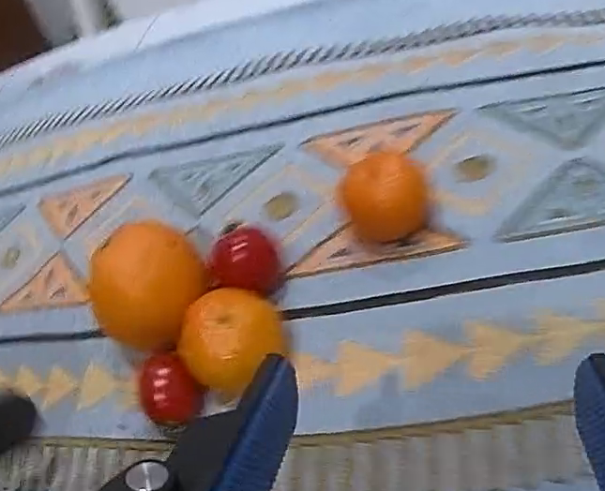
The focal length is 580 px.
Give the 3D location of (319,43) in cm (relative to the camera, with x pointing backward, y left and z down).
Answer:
(-41.2, -0.9, -14.9)

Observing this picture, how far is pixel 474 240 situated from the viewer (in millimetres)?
250

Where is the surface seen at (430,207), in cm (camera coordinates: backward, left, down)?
(-26.9, -6.0, -1.8)

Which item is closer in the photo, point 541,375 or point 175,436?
point 541,375

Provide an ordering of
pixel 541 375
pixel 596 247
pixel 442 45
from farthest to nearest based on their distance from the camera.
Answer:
pixel 442 45 → pixel 596 247 → pixel 541 375

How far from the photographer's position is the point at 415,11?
1.326ft

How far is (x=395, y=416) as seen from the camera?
21.4cm

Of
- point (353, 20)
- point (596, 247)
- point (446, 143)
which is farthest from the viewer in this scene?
point (353, 20)

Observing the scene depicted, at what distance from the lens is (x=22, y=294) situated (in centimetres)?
33.7

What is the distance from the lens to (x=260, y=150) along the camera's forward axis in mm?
337

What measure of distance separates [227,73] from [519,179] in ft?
0.794

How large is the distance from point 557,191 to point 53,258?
29.6 cm

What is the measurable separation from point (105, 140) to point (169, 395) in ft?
0.767

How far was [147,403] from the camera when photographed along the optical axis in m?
0.235

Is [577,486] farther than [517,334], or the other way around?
[517,334]

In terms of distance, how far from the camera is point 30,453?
261mm

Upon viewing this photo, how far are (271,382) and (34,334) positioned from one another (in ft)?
0.830

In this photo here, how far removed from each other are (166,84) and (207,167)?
0.141 metres

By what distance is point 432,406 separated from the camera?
211 mm

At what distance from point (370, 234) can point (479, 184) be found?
0.060 m

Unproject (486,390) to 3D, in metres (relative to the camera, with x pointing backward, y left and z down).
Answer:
(-0.207, -0.068, 0.056)

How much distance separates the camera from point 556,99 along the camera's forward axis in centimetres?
28.2

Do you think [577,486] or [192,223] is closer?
[577,486]
